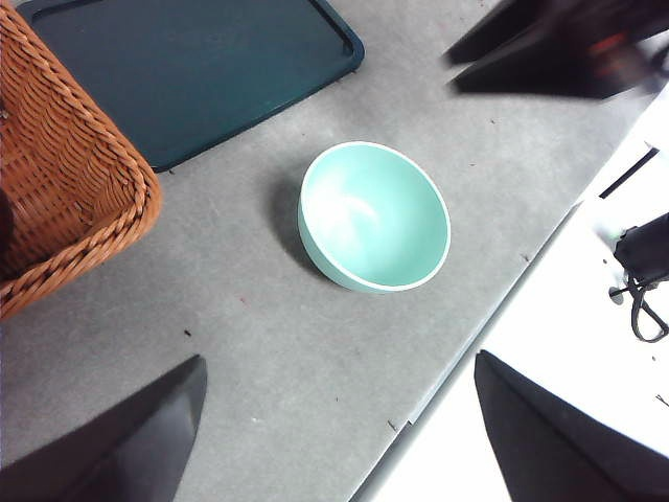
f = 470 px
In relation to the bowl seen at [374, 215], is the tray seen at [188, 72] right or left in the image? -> left
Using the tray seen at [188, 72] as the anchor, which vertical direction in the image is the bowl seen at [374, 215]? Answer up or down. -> down
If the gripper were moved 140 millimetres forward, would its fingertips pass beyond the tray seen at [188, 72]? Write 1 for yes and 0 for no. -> 0
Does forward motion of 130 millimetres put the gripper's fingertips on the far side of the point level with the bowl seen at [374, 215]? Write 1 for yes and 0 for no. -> 0
